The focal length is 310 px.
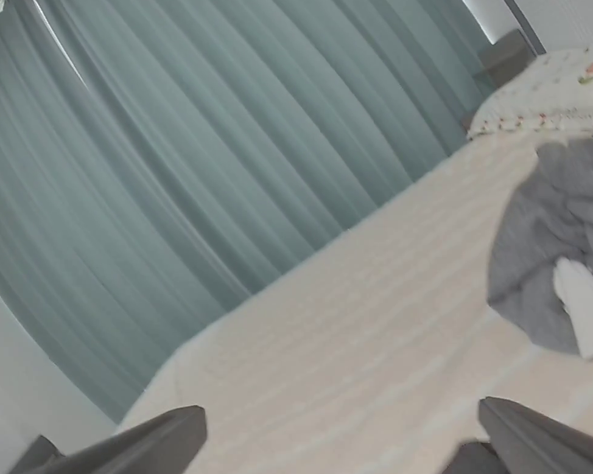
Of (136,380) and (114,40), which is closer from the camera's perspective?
(114,40)

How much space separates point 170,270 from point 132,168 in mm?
558

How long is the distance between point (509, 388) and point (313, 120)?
1.320m

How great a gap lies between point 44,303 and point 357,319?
222.4 centimetres

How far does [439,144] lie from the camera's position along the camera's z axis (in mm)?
1327

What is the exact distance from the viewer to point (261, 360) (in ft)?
2.178

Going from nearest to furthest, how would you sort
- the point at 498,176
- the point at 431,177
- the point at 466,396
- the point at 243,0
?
the point at 466,396
the point at 498,176
the point at 431,177
the point at 243,0

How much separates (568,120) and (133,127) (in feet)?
5.628

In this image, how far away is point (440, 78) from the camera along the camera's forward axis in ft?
4.239

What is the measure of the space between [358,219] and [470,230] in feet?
3.074

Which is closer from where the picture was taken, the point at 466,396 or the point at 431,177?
the point at 466,396

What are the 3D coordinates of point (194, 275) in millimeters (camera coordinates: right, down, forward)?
(-534, 199, 1614)

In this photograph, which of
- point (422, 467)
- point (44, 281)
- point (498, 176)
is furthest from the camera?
point (44, 281)

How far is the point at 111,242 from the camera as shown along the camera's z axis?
1627mm

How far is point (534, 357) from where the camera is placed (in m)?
0.228

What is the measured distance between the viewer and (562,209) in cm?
23.3

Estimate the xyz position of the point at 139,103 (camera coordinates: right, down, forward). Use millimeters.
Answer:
(-779, -652, 1424)

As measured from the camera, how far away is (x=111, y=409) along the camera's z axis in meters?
1.961

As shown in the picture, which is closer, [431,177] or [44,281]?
[431,177]

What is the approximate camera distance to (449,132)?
133.9cm

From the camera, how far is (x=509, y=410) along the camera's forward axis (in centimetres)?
7.1

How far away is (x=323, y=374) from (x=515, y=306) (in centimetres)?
29.7

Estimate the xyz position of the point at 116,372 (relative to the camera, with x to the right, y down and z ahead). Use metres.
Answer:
(-1.216, 0.880, 1.861)
